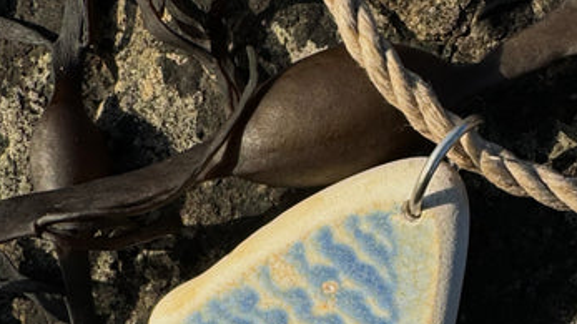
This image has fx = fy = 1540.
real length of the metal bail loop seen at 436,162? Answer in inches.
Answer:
0.5 inches
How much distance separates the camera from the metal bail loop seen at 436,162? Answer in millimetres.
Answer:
151 millimetres
